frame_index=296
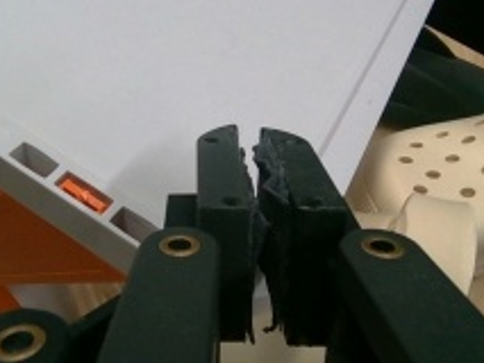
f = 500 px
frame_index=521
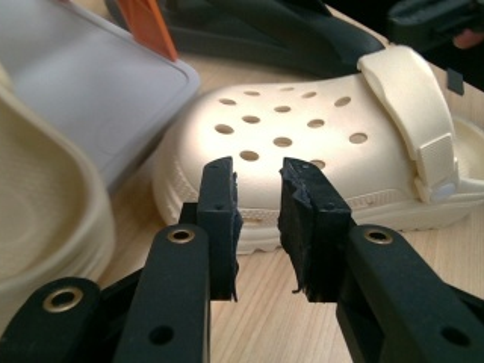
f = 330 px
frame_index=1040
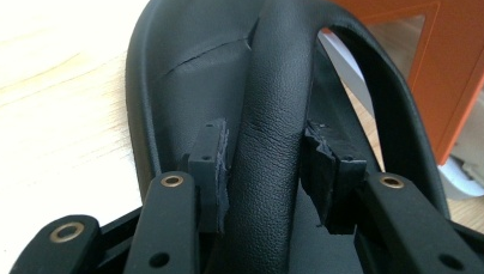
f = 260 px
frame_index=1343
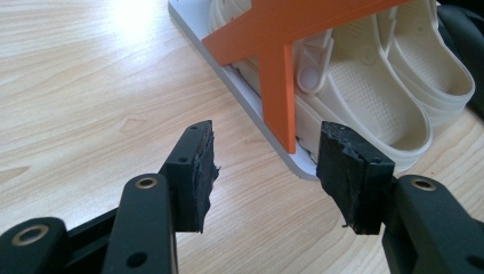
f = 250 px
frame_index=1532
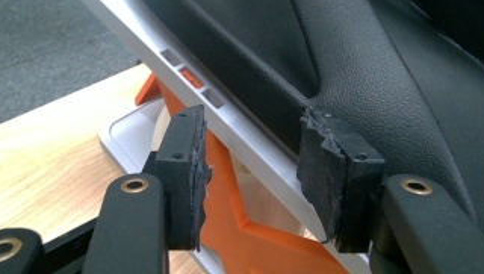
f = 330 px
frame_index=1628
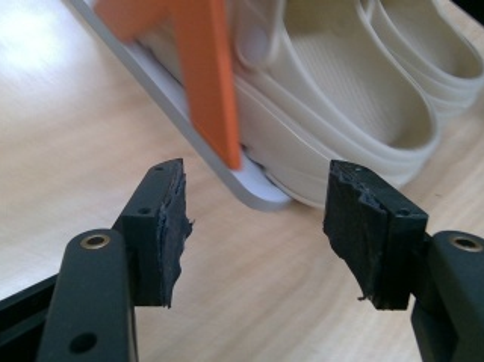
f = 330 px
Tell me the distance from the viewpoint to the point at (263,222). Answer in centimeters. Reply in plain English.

That's 18.4 cm.

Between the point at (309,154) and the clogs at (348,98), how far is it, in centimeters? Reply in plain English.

About 6.0 cm.

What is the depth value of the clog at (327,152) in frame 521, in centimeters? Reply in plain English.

17.2 cm.

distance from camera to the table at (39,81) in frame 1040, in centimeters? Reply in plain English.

Roughly 12.5 cm from the viewpoint.

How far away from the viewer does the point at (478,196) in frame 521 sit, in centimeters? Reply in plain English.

The point at (478,196) in frame 521 sits about 22.5 cm away.

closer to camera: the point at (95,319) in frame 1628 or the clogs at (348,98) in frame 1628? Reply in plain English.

It's the point at (95,319) in frame 1628.

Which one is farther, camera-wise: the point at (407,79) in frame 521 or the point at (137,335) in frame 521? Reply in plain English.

The point at (407,79) in frame 521 is the more distant one.

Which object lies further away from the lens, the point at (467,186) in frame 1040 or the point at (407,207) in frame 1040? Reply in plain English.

The point at (467,186) in frame 1040 lies farther out.

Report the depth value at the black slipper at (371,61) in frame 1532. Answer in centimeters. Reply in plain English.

Around 12.0 cm.

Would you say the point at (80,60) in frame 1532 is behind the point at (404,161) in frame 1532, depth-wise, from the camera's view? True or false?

True

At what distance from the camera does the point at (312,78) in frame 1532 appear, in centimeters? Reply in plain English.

Around 12.0 cm.

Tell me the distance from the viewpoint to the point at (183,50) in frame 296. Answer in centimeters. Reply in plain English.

Around 14.4 cm.

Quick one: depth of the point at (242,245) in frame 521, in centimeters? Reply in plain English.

19.0 cm.

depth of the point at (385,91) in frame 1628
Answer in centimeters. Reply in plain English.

Close to 19.0 cm.

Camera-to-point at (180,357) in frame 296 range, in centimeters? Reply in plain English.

Roughly 5.3 cm from the viewpoint.

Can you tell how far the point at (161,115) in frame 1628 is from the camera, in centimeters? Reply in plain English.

19.7 cm.

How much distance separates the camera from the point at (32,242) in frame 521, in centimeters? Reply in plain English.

That's 12.8 cm.

